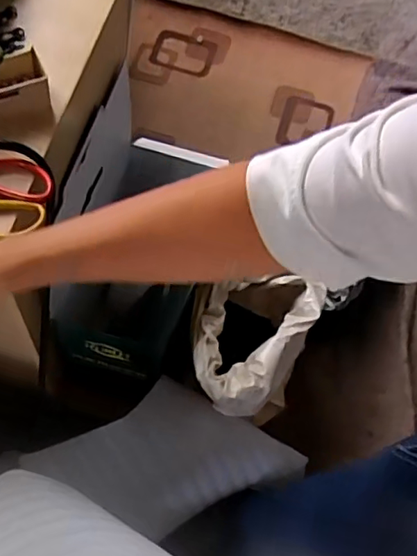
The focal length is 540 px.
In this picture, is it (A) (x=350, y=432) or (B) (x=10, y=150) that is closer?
(B) (x=10, y=150)

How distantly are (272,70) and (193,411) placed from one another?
1068 mm

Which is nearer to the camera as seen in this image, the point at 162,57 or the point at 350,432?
the point at 350,432

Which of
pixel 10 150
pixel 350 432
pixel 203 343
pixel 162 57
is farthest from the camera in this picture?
pixel 162 57

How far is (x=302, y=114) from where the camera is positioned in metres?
1.640

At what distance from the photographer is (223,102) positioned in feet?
5.651

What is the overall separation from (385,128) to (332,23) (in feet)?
5.693

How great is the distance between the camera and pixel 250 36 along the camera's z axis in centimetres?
171.1

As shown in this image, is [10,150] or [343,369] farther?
[343,369]

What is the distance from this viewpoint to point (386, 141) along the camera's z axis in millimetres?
279

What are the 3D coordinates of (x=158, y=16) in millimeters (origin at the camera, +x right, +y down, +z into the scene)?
(-163, -763, 1744)

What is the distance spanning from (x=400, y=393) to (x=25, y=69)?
3.531 feet

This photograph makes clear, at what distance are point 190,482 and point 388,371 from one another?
0.574m

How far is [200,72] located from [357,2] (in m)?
0.583

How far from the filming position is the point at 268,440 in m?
1.179

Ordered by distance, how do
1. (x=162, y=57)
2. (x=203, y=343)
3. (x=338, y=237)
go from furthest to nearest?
(x=162, y=57)
(x=203, y=343)
(x=338, y=237)

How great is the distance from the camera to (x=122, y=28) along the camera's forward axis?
827 mm

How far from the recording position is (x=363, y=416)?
130.8 centimetres

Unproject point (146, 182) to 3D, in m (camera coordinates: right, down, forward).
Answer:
(-0.127, -0.178, 1.083)

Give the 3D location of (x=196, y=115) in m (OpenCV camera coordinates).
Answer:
(-0.047, -0.475, 1.731)

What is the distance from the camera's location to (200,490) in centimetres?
106.4

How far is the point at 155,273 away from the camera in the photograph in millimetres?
369

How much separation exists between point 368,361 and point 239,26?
1070 mm
